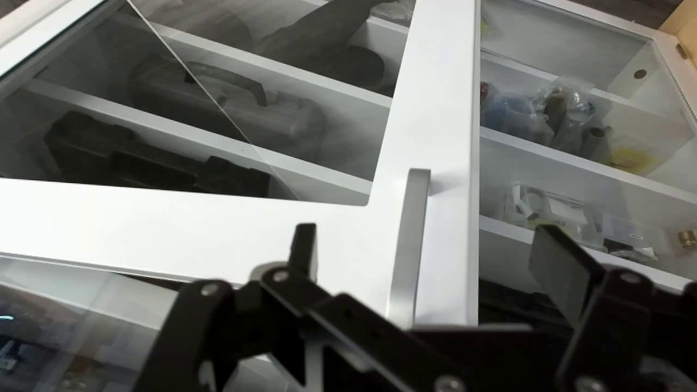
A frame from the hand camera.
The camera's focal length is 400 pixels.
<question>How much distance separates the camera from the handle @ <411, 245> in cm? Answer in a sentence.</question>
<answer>The handle @ <411, 245> sits about 19.9 cm away.</answer>
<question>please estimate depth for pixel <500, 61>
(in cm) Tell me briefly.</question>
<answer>Looks like 89.1 cm.</answer>
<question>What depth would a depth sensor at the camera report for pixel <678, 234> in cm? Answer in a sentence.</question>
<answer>I'd say 79.0 cm.</answer>
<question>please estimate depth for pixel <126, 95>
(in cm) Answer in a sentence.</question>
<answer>It's about 65.5 cm away.</answer>
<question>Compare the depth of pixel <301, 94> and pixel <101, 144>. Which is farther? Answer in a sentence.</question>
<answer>Pixel <301, 94> is further.</answer>
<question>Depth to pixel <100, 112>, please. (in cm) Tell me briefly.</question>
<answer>Somewhere near 56.4 cm.</answer>
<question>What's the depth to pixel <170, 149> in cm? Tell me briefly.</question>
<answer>57.3 cm.</answer>
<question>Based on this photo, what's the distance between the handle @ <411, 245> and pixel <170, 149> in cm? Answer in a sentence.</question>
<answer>It's about 48.2 cm.</answer>
